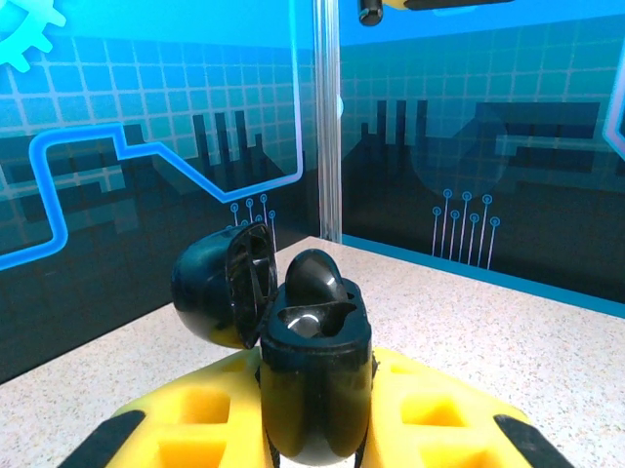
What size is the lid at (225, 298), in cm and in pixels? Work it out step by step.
True size ~ 2.4 cm
Edge pixels: (218, 232), (231, 346)
Size in the image = sqrt((231 - 218)**2 + (346 - 232)**2) = 115 px
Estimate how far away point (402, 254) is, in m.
0.808
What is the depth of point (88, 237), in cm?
52.2
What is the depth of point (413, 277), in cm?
68.5
